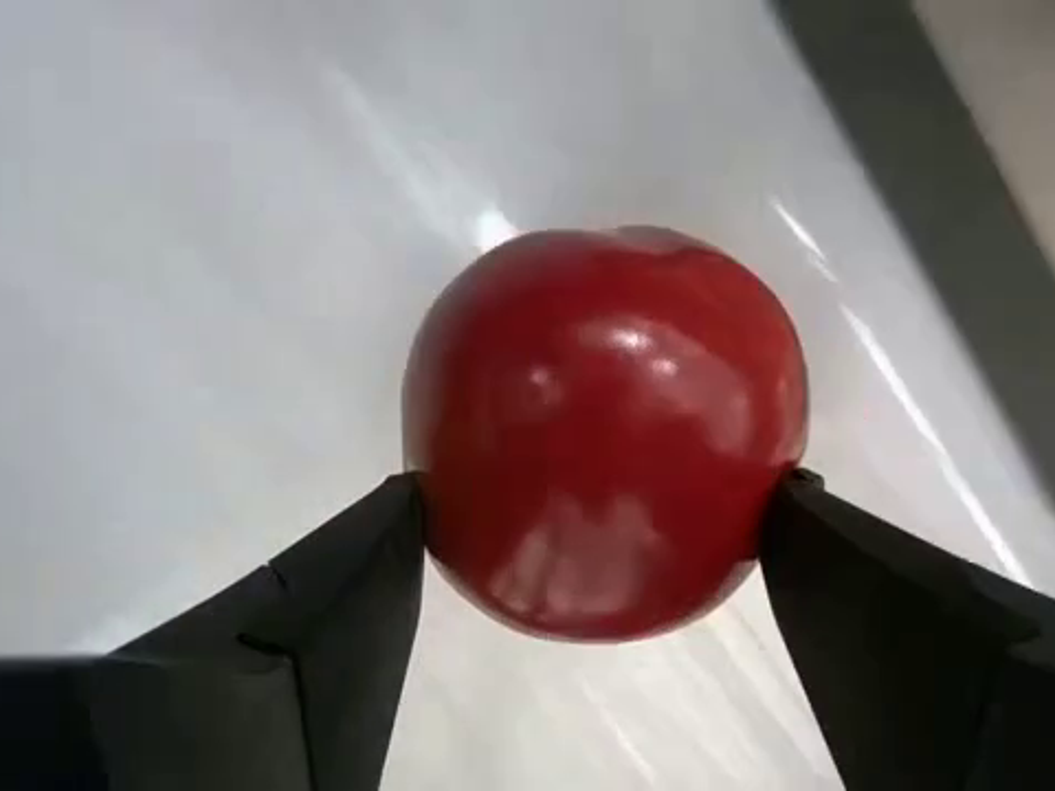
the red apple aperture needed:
5.9 centimetres
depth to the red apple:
9.5 centimetres
